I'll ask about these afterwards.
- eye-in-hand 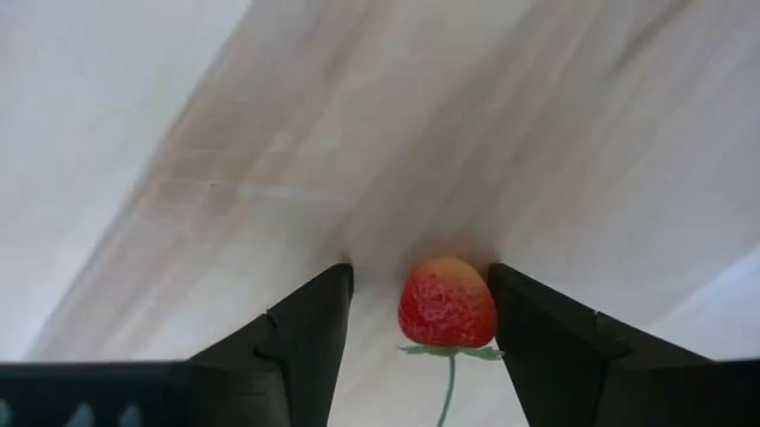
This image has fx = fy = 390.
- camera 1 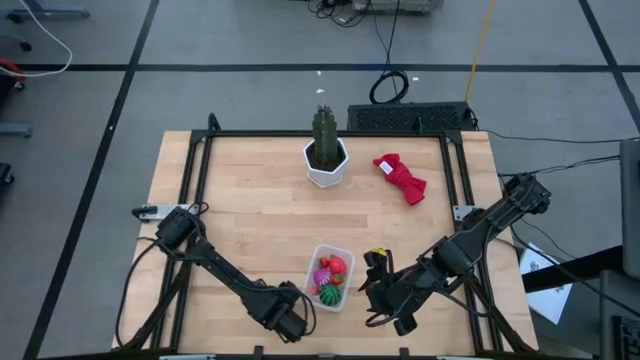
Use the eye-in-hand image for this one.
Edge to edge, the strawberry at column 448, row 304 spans 2.3 centimeters.
